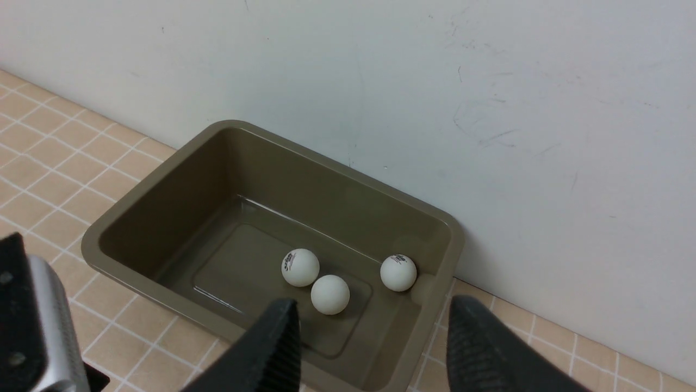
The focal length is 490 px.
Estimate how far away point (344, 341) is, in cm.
49.9
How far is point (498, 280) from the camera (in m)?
0.560
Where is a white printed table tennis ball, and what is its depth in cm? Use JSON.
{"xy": [300, 262], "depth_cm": 51.1}
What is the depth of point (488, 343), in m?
0.090
